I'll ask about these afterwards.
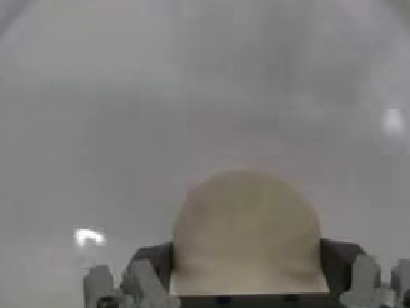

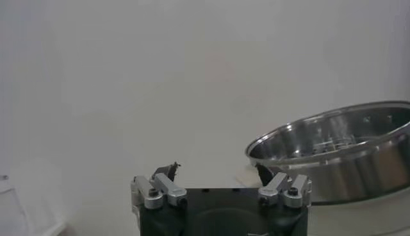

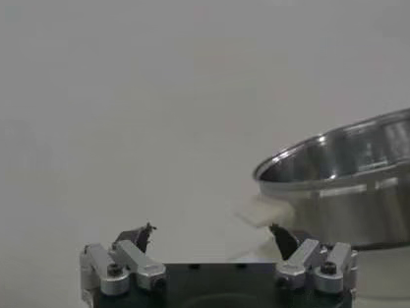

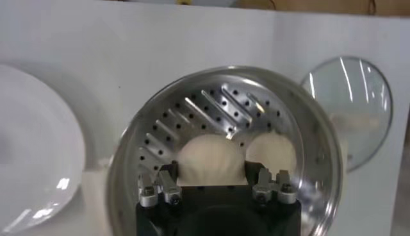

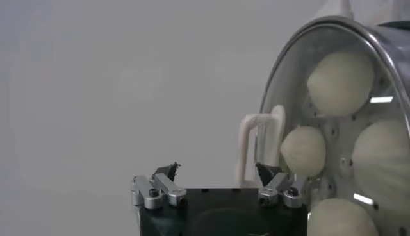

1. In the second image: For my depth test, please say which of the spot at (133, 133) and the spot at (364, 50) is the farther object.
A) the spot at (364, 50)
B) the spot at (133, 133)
A
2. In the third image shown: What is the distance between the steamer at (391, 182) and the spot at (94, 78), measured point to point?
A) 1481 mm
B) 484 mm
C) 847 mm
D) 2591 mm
B
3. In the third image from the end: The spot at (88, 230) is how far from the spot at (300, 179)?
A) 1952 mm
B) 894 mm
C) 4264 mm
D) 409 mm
D
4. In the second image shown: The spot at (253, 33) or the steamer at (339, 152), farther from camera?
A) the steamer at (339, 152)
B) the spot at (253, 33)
B
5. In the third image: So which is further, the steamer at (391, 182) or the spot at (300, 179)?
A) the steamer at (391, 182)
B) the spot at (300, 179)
B
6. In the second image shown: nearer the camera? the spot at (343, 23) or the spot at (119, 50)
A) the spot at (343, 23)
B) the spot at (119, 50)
B
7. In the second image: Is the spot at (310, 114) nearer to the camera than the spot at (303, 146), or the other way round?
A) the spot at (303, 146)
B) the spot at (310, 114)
A
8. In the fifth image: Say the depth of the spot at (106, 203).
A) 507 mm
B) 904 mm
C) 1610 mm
A
